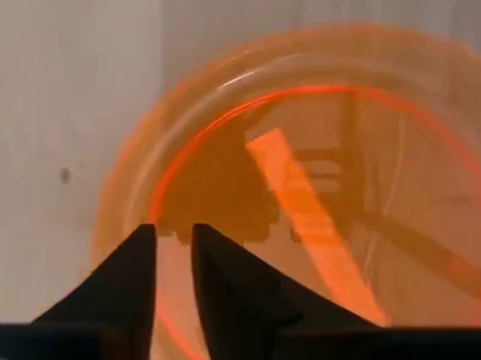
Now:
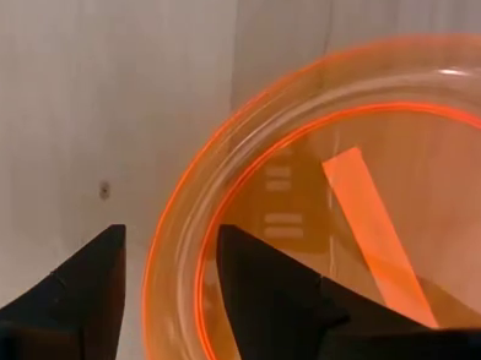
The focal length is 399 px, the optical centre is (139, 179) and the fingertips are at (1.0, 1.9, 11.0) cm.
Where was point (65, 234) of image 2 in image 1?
[38, 214]
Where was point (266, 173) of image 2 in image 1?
[196, 153]
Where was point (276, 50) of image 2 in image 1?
[197, 46]
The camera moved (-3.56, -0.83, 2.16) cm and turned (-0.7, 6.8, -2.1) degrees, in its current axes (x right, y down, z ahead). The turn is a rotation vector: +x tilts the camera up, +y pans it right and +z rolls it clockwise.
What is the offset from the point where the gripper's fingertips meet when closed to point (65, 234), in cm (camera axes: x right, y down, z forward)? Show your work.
Same point in image 1: (38, 214)
Lens distortion: small
Corrected for the turn = (38, 214) rotated by (0.7, -6.8, 2.1) degrees = (-15, 206)
Shift in x = -15 - 65 = -80 px
Pixels from centre = -15 - 139 = -154 px
Depth = (focal length · move right - pixels from centre · move ahead) / shift = (399 · (-3.56) - (-154) · 2.16) / (-80) = (-1420.44 - (-332.64)) / (-80) = -1087.8 / (-80) = 13.6 cm
Right of the camera = (x - centre x) · depth / focal length = (65 - 139) · 13.6 / 399 = -2.5 cm
Down from the camera = (y - centre y) · depth / focal length = (234 - 179) · 13.6 / 399 = 1.9 cm
From the fingertips = (right, down, depth) - fingertips = (-2.5, 1.9, 13.6) - (1.0, 1.9, 11.0) = (-3.5, 0.0, 2.6) cm
Is that point where the fingertips would close? no
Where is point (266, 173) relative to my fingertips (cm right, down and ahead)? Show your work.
Same point in image 1: (196, 153)
Lens distortion: small
Corrected for the turn = (196, 153) rotated by (0.7, -6.8, 2.1) degrees = (149, 150)
Shift in x = 149 - 266 = -117 px
Pixels from centre = 149 - 139 = 10 px
Depth = (focal length · move right - pixels from centre · move ahead) / shift = (399 · (-3.56) - 10 · 2.16) / (-117) = (-1420.44 - 21.6) / (-117) = -1442.04 / (-117) = 12.3 cm
Right of the camera = (x - centre x) · depth / focal length = (266 - 139) · 12.3 / 399 = 3.9 cm
Down from the camera = (y - centre y) · depth / focal length = (173 - 179) · 12.3 / 399 = -0.2 cm
From the fingertips = (right, down, depth) - fingertips = (3.9, -0.2, 12.3) - (1.0, 1.9, 11.0) = (2.9, -2.1, 1.3) cm
Is that point where the fingertips would close? no
